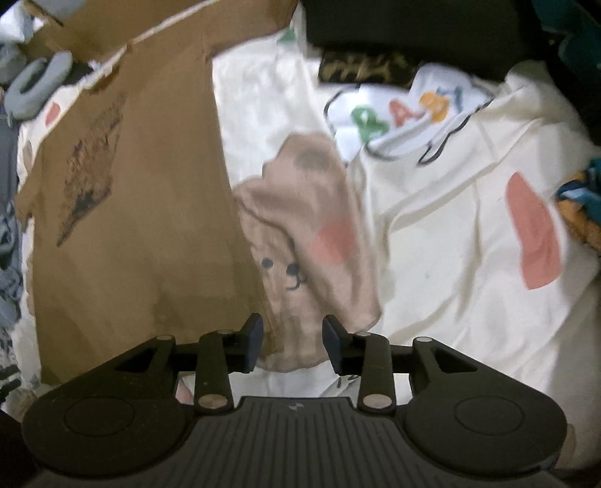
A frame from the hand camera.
Q1. Find the depth of the surface at 374,202.
a. 226 mm
b. 108 mm
A1. a

Q2. What's the length of the vector from the surface at 302,324 to the surface at 467,166?
a. 198 mm
b. 98 mm
A2. a

Q3. How far from the camera would you say the surface at 233,140 is?
a. 284 mm
b. 160 mm
c. 891 mm
d. 503 mm
A3. a

Q4. What distance separates the surface at 446,89 from the camera?
a. 351 mm
b. 215 mm
A4. b

Q5. Let me know the depth of the surface at 342,214.
a. 225 mm
b. 130 mm
A5. a

